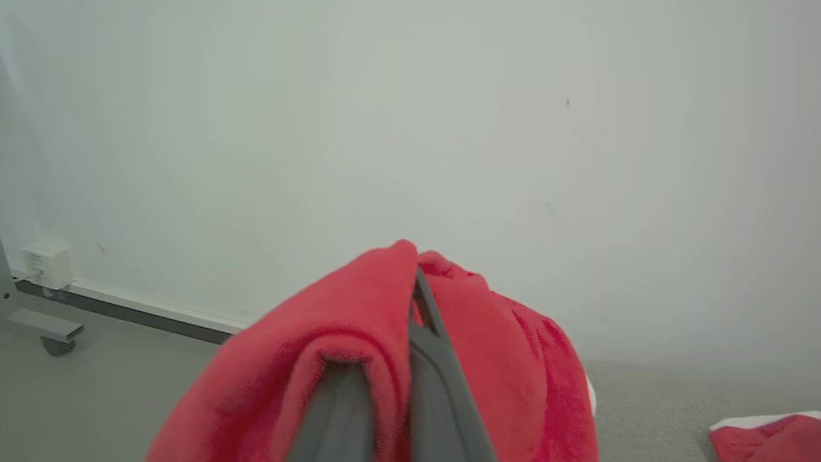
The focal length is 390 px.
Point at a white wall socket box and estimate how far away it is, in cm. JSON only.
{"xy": [47, 261], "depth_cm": 85.2}
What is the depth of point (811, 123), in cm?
49.7
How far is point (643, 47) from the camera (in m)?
0.512
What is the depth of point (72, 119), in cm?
74.6
